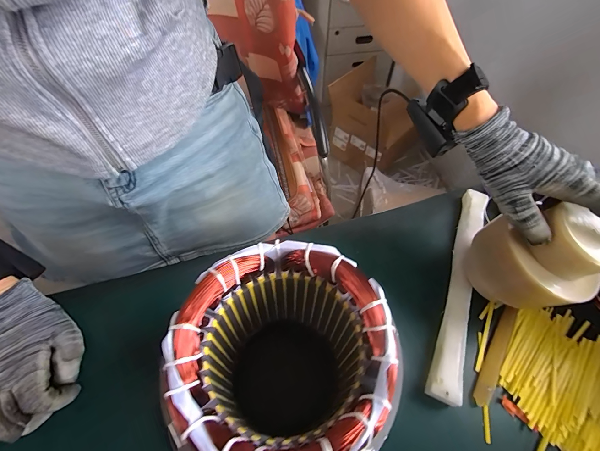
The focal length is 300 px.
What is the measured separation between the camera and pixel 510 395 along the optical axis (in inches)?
12.20

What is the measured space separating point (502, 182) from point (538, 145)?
0.047 meters

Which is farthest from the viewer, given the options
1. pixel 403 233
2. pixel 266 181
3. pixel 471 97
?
pixel 266 181

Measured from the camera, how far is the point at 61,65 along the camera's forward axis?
0.230m

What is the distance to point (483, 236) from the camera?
341mm

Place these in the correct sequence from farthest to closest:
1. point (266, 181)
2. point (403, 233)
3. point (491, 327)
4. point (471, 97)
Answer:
point (266, 181) → point (403, 233) → point (491, 327) → point (471, 97)

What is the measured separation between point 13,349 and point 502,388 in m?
0.495

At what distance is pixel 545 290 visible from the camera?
276 millimetres

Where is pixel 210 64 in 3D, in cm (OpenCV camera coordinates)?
(-9.6, -17.4, 32.3)

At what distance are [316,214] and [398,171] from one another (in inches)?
35.56

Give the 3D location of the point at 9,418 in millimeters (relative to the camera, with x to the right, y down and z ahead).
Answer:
(-247, 164, 266)

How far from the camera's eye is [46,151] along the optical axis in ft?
0.976

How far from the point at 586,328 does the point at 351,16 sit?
59.44 inches

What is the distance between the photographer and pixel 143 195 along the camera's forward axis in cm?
37.1

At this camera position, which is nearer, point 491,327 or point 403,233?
point 491,327

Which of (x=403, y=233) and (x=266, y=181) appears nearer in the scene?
(x=403, y=233)

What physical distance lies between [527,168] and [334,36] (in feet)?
4.672

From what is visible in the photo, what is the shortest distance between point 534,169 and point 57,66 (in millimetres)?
404

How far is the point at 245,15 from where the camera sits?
2.331 feet

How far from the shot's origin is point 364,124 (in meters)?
1.312

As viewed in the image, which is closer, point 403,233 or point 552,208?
point 552,208

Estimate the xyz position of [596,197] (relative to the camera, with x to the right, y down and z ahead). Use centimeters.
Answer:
(26.0, -2.4, 24.6)

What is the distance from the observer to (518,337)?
342mm
